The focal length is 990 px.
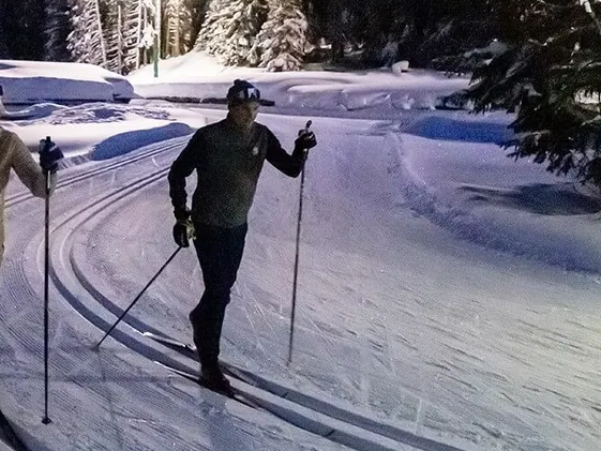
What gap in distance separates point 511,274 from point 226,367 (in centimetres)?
503

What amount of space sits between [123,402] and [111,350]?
1324 millimetres

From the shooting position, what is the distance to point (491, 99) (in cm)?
1770

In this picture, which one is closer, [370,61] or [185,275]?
[185,275]

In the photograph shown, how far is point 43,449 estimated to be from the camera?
19.2ft

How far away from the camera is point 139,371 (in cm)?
742

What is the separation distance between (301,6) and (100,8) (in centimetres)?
2671

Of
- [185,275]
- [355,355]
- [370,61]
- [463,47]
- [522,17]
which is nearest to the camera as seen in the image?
[355,355]

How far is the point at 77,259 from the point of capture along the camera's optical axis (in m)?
12.0

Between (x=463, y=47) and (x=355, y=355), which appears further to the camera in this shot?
(x=463, y=47)

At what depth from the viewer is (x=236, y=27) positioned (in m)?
57.6

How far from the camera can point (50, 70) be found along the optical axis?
47.5 meters

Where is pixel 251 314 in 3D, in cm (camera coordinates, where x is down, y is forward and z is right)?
(80, 925, -41)

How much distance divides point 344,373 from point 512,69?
11.1m

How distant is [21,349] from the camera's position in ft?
26.3

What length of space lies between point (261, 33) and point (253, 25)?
195 centimetres

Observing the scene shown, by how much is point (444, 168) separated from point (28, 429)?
56.3 ft

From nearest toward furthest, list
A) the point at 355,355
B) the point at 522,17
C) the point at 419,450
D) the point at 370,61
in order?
1. the point at 419,450
2. the point at 355,355
3. the point at 522,17
4. the point at 370,61

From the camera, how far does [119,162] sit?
948 inches

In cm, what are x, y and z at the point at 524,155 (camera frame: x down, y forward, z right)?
(-125, 1735, 400)

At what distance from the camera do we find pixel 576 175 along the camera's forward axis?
18619 mm

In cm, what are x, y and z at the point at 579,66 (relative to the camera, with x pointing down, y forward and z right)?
(-244, 1463, 424)
